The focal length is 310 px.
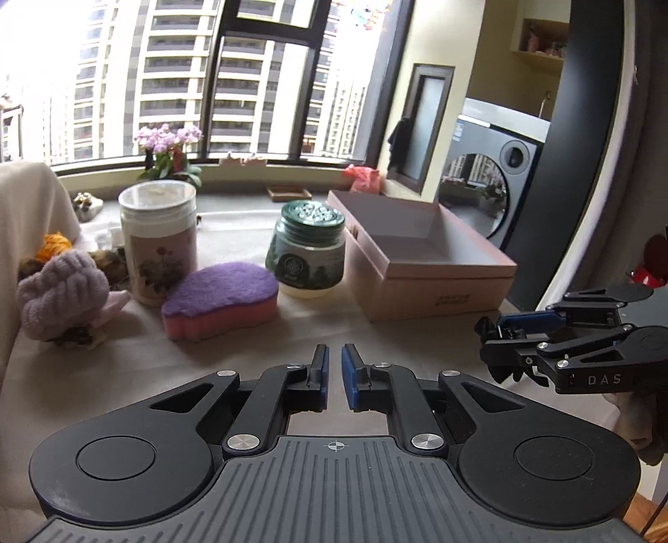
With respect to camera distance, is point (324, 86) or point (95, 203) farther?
point (324, 86)

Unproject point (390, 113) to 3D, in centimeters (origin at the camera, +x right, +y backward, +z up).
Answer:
(44.3, -228.9, 130.8)

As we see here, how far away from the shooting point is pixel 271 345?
0.858 feet

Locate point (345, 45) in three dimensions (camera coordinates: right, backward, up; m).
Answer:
(0.067, -1.911, 1.738)

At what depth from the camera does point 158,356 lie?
0.22 meters

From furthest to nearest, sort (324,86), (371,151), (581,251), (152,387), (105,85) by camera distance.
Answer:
(371,151), (324,86), (105,85), (581,251), (152,387)

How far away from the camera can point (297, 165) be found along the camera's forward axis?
2259mm

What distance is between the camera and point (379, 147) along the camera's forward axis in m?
2.47

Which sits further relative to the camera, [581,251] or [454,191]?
[454,191]

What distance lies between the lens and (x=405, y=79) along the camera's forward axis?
2077 millimetres

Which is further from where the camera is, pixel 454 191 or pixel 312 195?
pixel 312 195

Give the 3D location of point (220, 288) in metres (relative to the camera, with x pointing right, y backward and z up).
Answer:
(-0.103, -0.264, -0.013)

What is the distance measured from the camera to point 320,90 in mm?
2061

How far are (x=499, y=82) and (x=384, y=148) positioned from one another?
3.624ft

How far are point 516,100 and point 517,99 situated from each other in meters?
0.01

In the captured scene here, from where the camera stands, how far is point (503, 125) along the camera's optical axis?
4.556 feet

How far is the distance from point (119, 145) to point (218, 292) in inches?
85.66

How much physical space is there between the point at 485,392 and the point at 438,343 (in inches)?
9.20

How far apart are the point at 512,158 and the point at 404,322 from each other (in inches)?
58.32

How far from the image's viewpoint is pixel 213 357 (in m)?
0.24

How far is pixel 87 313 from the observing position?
20.0 cm

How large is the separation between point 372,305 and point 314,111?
223.8cm

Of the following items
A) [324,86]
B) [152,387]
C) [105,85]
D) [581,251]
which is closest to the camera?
[152,387]
